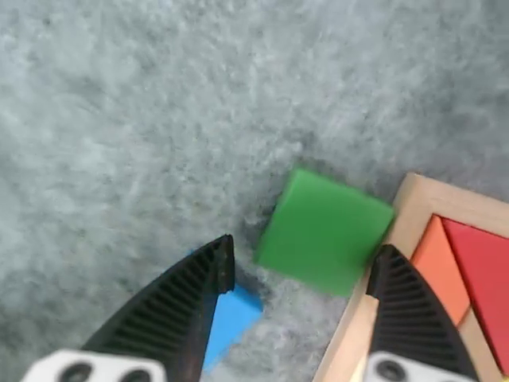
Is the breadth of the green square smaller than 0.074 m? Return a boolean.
true

